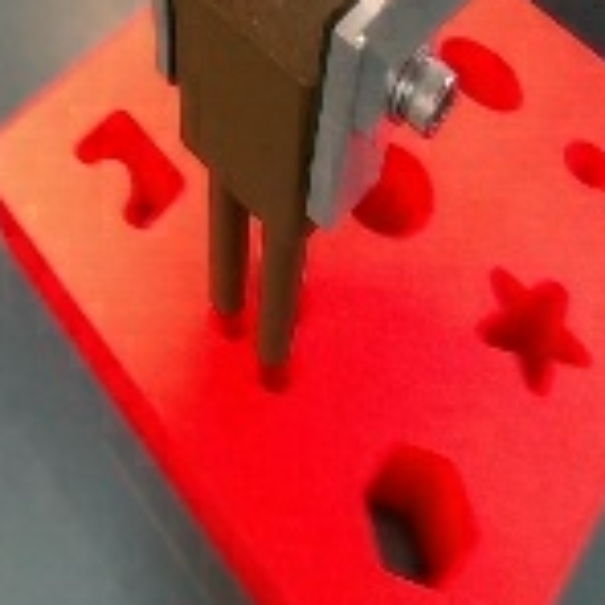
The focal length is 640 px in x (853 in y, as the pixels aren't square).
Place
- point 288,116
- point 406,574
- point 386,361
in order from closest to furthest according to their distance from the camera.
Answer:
point 288,116, point 386,361, point 406,574

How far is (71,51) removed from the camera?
1.075ft

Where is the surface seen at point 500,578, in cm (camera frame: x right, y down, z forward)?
(6.0, 6.3, 20.8)

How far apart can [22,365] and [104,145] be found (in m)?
0.078

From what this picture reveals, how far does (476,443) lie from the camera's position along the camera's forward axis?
0.223 m

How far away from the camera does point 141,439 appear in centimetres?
25.5

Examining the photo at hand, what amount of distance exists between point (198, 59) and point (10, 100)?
22.1 centimetres

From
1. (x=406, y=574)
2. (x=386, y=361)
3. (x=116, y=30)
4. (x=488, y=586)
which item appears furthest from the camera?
(x=116, y=30)

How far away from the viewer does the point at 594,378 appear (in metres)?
0.239

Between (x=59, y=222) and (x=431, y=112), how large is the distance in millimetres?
168

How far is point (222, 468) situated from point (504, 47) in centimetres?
19.4

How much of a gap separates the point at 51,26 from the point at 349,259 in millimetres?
205

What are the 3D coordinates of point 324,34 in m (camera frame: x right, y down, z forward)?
(0.004, -0.035, 0.112)

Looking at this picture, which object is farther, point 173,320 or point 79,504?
point 79,504

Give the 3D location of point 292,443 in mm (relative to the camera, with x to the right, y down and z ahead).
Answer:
(-4, 34, 214)

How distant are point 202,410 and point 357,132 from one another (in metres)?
0.118

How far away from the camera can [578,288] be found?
25.3 centimetres

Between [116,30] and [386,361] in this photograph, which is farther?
[116,30]

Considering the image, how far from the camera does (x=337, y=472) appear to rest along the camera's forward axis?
0.213 m

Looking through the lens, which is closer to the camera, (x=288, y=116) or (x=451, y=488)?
(x=288, y=116)

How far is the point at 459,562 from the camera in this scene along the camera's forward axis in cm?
21.6

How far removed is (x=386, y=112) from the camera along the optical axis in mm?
110

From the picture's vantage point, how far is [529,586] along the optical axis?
20.9 centimetres
